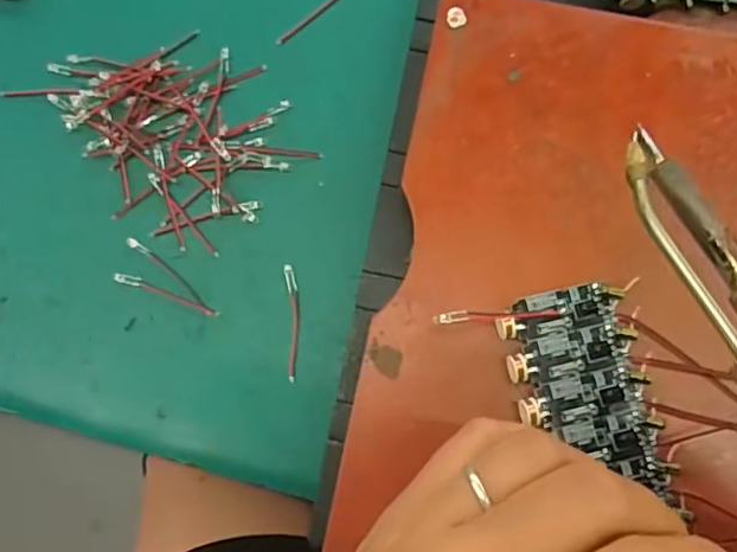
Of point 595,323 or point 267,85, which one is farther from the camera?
point 267,85

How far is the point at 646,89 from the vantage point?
10.35 inches

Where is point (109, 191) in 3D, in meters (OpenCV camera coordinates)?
(-0.117, -0.038, 0.298)

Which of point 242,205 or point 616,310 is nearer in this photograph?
point 616,310

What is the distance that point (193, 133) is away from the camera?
30.0 centimetres

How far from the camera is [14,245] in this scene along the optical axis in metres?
0.296

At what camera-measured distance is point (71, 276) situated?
0.957 feet

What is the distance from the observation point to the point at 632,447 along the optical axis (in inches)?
9.07

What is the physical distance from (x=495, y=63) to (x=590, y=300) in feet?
0.332

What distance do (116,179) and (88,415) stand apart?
0.343 feet

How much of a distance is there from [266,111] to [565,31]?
0.434 feet

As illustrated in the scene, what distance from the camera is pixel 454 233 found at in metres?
0.253

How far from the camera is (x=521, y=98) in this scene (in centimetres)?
26.3

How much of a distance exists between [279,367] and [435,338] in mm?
73

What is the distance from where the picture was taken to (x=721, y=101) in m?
0.262

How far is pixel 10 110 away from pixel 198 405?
0.164 meters

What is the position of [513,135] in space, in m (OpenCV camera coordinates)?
(0.057, -0.055, 0.260)

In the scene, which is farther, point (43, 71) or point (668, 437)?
point (43, 71)

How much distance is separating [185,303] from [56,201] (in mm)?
78

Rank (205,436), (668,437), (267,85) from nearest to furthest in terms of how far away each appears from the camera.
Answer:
(668,437)
(205,436)
(267,85)

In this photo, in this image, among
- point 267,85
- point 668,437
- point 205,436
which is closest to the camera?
point 668,437

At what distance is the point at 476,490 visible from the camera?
0.544ft

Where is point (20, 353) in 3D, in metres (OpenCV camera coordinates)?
(-0.151, 0.034, 0.286)
